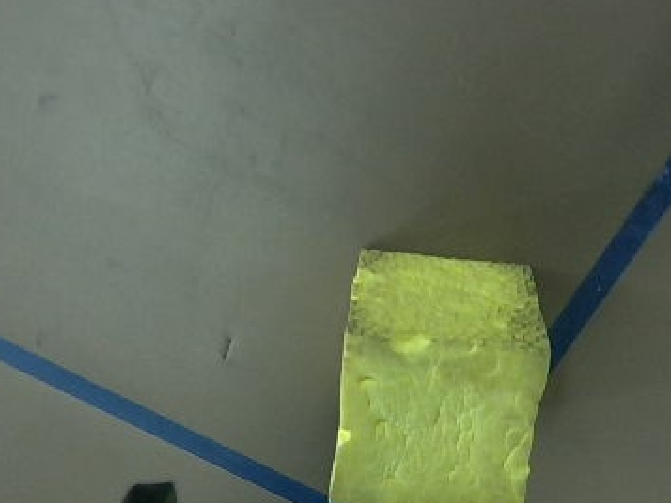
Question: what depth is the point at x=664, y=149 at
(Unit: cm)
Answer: The depth is 27.8 cm.

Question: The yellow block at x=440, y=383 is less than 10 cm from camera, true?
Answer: No.

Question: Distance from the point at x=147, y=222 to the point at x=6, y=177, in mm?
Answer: Looks like 52 mm.

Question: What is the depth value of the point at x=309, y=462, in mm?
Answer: About 342 mm.

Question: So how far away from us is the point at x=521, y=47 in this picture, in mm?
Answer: 271 mm from the camera.

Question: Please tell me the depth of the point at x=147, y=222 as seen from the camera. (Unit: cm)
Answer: Somewhere near 31.1 cm.

